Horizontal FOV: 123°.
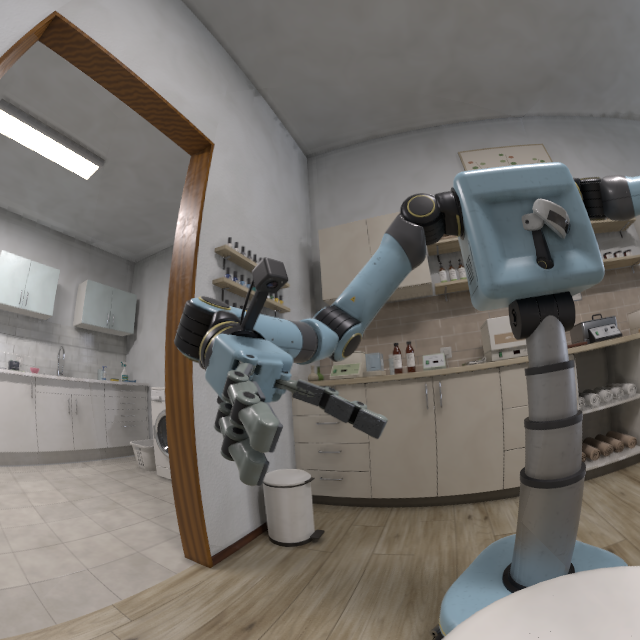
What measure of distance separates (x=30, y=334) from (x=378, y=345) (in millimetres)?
3722

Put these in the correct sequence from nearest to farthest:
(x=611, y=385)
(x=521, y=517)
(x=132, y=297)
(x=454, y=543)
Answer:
(x=521, y=517)
(x=454, y=543)
(x=611, y=385)
(x=132, y=297)

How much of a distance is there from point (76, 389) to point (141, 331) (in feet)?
4.293

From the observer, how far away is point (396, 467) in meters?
1.566

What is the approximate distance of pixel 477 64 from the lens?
5.325 feet

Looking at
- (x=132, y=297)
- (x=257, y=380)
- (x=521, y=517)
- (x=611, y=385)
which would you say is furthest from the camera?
(x=132, y=297)

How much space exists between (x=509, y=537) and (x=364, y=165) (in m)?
3.010

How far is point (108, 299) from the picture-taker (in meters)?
3.084

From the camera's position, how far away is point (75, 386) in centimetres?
229.9

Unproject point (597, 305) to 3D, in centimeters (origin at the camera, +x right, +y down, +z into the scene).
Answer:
(220.3, -11.5, 163.6)

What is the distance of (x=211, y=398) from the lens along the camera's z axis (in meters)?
1.230

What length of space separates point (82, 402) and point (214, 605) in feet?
8.855

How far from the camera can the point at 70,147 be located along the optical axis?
1.499 metres

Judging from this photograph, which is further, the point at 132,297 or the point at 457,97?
the point at 132,297

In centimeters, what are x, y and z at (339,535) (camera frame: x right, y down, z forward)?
(10.2, 112.9, 127.7)

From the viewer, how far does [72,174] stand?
186.4cm

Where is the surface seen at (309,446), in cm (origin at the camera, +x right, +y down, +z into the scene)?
(-6.7, 81.0, 179.1)

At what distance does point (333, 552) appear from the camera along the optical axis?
110.1 centimetres

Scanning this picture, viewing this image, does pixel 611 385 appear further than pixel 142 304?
No

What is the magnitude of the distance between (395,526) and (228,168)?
2.247 meters

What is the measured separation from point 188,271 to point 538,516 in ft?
4.814

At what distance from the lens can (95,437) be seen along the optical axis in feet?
7.825

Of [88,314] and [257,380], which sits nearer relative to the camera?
[257,380]
